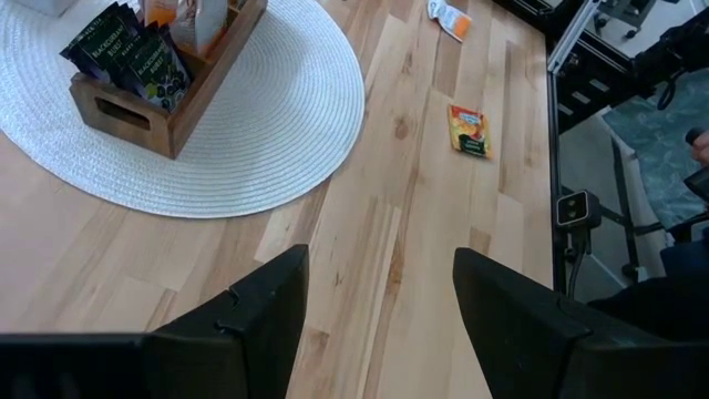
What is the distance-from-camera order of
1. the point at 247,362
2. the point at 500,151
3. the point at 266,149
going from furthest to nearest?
the point at 500,151
the point at 266,149
the point at 247,362

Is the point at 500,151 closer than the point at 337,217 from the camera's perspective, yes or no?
No

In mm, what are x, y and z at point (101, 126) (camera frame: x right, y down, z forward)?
(-216, -64, 301)

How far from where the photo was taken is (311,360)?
1.027ft

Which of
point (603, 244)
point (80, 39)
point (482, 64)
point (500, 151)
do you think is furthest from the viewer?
point (603, 244)

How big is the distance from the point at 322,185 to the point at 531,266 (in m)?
0.289

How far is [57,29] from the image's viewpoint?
33.4 cm

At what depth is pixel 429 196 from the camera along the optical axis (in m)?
0.437

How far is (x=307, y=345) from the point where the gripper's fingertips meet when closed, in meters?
0.239

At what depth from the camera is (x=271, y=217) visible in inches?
13.75

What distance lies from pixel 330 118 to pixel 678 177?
111.49 inches

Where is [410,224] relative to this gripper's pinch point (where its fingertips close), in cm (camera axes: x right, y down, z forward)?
(5.1, 0.6, 30.1)

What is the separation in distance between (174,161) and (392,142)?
0.246 metres

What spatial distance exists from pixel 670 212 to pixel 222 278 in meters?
2.801

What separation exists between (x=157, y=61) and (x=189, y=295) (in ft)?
0.641

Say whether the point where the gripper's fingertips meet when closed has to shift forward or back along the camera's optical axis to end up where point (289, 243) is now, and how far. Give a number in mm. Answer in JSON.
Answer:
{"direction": "forward", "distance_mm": 237}

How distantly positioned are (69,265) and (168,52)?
0.189 m

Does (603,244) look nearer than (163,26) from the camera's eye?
No

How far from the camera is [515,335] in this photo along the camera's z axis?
0.075 meters

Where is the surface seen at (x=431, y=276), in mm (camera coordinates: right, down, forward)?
(82, 81, 394)

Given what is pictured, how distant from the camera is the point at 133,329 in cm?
27.2

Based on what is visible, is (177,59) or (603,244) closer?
(177,59)

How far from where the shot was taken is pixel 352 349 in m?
0.331

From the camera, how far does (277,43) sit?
43.5 cm

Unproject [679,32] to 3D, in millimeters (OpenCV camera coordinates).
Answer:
(653, -344, 720)

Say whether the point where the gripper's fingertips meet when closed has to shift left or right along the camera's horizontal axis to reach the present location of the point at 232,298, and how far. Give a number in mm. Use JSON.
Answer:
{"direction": "left", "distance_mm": 35}

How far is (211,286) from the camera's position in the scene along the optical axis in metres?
0.305
